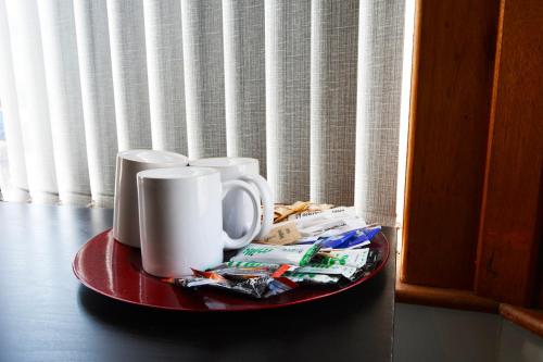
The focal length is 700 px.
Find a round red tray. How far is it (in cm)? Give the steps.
Pixel: (151, 291)
Edge pixels: (75, 274), (375, 274)
Size in the image = 375 - 75 = 300 px
Real size ≈ 29.0 cm
Depth = focal length × real size / size in the image = 700 × 29.0 / 300 = 67.7 cm
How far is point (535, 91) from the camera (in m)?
0.924
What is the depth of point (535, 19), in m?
0.907
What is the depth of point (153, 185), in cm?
65.5
